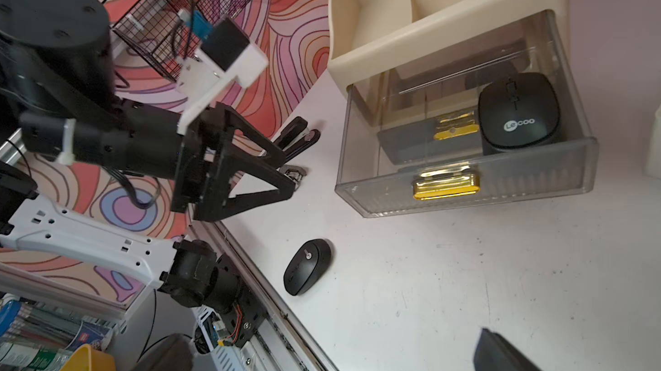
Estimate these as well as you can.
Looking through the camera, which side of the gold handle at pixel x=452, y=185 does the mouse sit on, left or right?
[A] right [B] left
B
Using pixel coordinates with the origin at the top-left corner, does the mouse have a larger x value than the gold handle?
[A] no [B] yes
A
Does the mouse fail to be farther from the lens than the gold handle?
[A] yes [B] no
B
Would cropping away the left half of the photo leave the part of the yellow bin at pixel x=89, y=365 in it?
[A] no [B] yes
A
